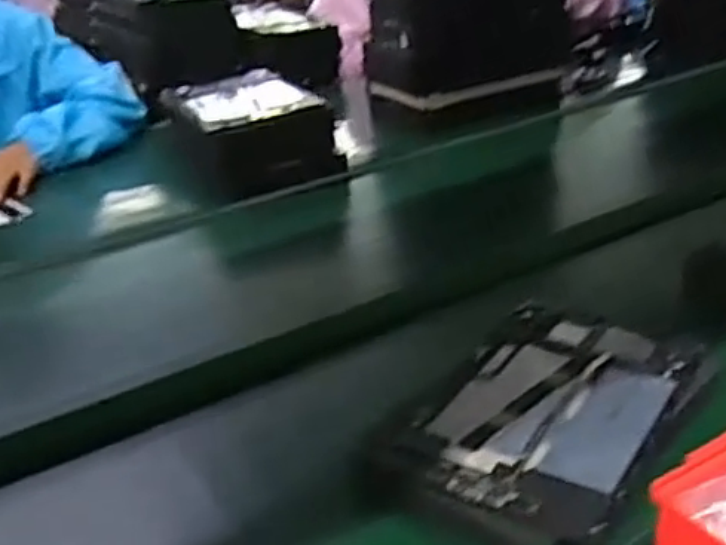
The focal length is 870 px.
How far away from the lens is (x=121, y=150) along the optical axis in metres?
1.219

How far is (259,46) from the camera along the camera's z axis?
1.361m

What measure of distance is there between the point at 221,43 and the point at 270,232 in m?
0.398

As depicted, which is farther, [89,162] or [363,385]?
[89,162]

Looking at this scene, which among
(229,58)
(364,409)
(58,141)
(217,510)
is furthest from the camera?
(229,58)

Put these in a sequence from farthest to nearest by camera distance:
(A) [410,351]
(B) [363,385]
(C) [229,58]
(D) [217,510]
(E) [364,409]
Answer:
(C) [229,58] > (A) [410,351] > (B) [363,385] > (E) [364,409] > (D) [217,510]

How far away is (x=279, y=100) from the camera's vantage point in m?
1.036

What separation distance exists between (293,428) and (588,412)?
0.246 meters

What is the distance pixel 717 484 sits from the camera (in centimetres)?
46.4

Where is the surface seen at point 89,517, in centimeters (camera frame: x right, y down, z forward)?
(-19.1, 17.1, 60.8)

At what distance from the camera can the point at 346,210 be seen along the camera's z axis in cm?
108.3

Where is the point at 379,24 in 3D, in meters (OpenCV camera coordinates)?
(0.022, -0.330, 1.164)

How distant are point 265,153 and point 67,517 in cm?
49.3

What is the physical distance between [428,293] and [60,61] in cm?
58.0

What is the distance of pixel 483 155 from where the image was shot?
1.163 meters

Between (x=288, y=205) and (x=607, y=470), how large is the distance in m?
0.621

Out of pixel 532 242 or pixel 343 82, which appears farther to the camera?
pixel 343 82

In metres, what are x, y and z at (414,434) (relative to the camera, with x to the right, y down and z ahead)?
(0.035, 0.108, 0.576)

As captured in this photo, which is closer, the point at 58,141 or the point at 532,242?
the point at 58,141

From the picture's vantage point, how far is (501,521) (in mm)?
507

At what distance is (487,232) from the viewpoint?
1188mm

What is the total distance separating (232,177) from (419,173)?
266mm

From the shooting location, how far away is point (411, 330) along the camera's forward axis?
98.7 cm
